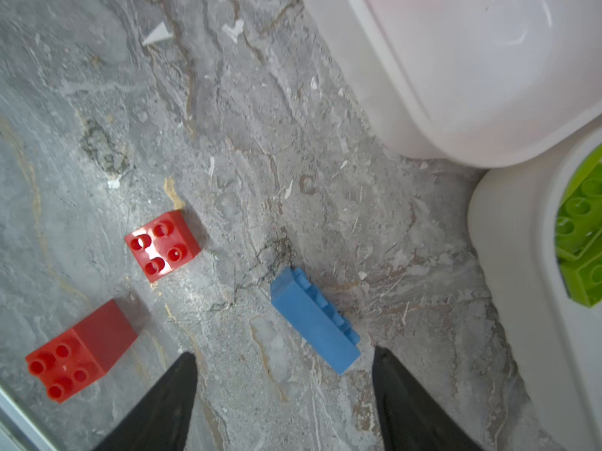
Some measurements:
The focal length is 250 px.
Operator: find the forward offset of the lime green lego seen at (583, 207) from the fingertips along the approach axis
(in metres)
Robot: Roughly 0.091 metres.
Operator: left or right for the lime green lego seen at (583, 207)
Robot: Right.
